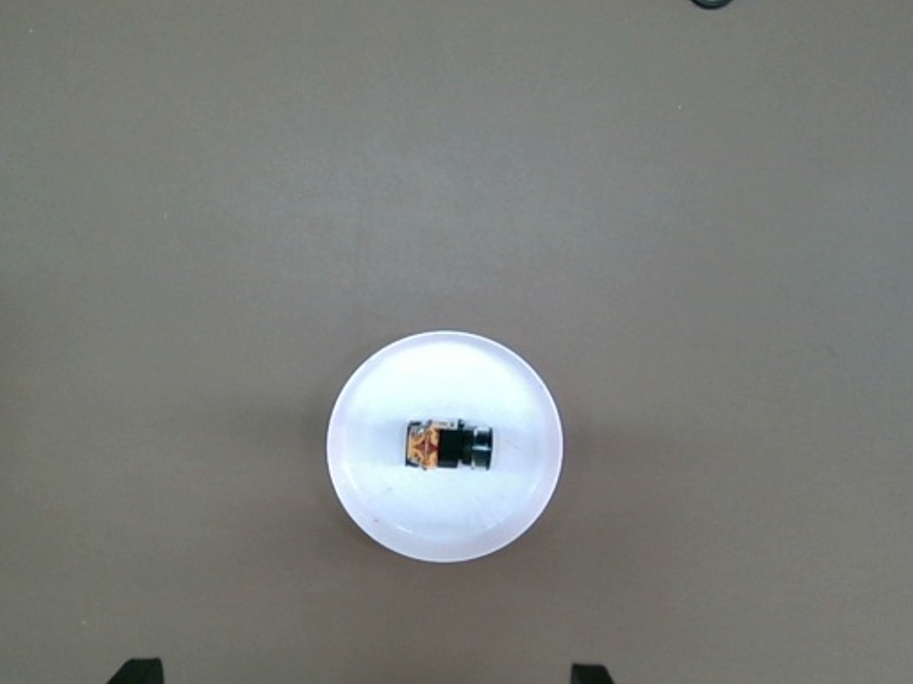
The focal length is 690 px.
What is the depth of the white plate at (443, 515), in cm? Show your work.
Real span ≈ 18.5 cm
Edges: (327, 446), (561, 446)
Apparent span = 561 − 327 = 234 px
Depth = focal length × real span ÷ apparent span = 690 × 18.5 ÷ 234 = 54.6 cm
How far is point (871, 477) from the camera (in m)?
0.560
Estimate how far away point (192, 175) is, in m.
0.529
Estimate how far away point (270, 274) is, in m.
0.541
